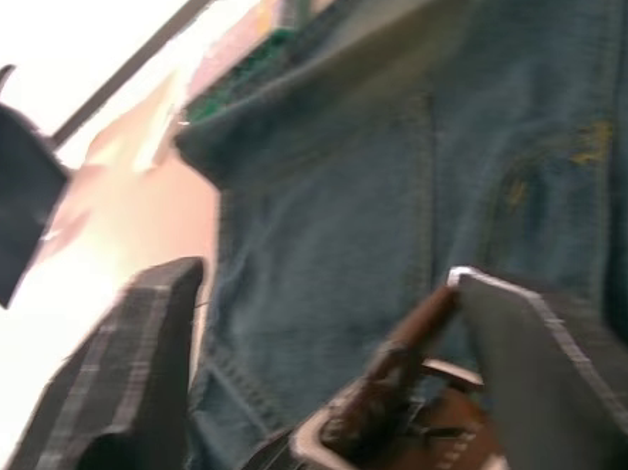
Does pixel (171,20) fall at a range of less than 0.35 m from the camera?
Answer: Nope
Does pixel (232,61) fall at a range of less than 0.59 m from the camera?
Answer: Yep
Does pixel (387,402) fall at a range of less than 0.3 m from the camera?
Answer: Yep
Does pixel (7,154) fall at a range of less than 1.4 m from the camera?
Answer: Yep
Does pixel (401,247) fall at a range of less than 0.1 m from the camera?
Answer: Nope
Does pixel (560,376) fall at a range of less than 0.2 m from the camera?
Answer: Yep
